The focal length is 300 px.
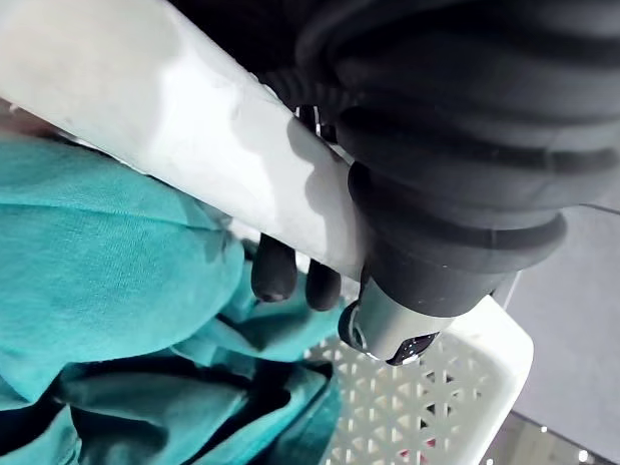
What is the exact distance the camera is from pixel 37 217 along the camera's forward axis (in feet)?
0.260

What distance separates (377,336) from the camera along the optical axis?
8.9cm

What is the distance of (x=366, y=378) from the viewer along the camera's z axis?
0.627 feet

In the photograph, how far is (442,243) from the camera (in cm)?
6.2

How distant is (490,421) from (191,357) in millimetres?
150

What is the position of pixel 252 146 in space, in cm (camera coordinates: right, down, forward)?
(-1.3, -2.0, 7.2)

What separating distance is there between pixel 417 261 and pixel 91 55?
3.06 inches

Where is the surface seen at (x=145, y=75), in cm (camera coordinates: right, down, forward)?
(-3.3, -3.1, 6.3)

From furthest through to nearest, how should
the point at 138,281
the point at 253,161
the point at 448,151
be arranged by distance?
the point at 138,281
the point at 253,161
the point at 448,151

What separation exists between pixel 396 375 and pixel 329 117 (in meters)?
0.155

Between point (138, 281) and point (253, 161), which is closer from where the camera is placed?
point (253, 161)

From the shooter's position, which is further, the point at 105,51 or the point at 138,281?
the point at 138,281

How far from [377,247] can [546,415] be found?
104.1 centimetres

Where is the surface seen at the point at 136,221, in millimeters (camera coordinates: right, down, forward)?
(-52, -3, 92)

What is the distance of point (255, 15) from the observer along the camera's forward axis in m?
0.072

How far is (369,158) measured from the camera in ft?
0.206

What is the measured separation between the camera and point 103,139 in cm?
7.0

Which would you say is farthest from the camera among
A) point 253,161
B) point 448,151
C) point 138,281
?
point 138,281

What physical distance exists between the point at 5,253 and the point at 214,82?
0.068 m

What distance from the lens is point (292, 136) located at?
0.074 meters

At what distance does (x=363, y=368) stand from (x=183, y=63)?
0.619 ft

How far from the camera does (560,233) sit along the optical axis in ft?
0.201

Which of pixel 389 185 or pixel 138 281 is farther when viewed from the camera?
pixel 138 281
